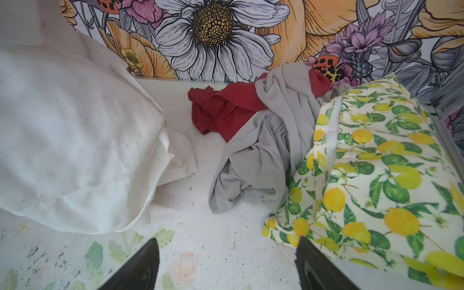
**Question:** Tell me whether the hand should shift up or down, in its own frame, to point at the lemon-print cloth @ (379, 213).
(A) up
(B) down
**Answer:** (B) down

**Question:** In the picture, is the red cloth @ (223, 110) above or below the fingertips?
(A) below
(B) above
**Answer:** (B) above

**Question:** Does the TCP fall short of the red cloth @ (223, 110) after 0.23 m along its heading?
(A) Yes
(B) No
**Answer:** (A) Yes

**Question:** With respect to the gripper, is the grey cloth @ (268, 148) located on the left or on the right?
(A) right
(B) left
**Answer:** (A) right

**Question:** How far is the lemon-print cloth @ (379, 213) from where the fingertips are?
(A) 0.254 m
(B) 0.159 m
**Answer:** (B) 0.159 m

